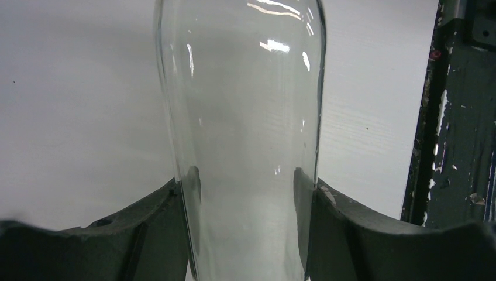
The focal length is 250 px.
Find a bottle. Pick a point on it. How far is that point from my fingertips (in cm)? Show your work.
Where the fingertips would meet: pixel (248, 173), depth ≈ 14.9 cm
Bottle: pixel (241, 49), depth ≈ 23.9 cm
Ahead = object depth − fingertip depth = 23.9 − 14.9 = 9.0 cm
Right of the fingertips ≈ -0.8 cm
Down from the fingertips ≈ -10.5 cm
Total distance = √(ahead² + right² + down²) = √(9.0² + (-0.8)² + (-10.5)²) = 13.9 cm
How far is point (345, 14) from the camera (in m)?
0.254
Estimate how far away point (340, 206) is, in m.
0.087
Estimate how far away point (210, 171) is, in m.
0.233
